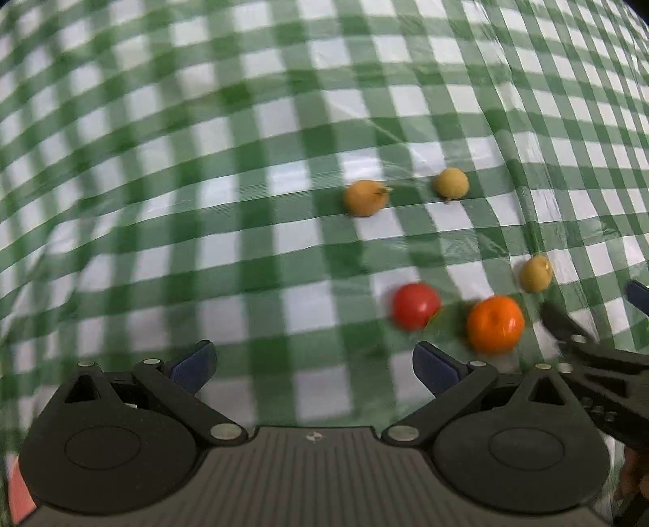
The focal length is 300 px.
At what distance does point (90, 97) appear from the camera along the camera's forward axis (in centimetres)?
20.1

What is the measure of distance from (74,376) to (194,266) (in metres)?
0.152

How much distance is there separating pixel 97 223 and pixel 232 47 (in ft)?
0.697

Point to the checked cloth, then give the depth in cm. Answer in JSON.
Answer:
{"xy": [202, 162], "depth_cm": 24.9}

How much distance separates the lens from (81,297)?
20.7 centimetres

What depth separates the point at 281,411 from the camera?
0.170 m

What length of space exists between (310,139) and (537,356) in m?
0.249

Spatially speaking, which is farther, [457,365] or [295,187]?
[295,187]

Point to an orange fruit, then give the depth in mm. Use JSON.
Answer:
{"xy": [495, 324], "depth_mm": 158}

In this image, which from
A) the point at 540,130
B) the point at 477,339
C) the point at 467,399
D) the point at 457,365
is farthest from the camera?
the point at 540,130

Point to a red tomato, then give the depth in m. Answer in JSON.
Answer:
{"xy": [415, 311], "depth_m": 0.175}

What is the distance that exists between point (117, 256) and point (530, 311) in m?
0.342

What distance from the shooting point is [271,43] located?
214 mm

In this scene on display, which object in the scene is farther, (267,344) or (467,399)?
(267,344)

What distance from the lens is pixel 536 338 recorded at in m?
0.173

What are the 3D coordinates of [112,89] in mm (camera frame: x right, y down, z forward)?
(-200, -178, 205)

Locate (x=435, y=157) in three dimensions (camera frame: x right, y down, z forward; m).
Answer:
(0.104, -0.099, 0.236)

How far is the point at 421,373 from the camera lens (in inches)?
4.88

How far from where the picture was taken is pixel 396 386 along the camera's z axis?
17.2 centimetres

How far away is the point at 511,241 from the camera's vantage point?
0.209m
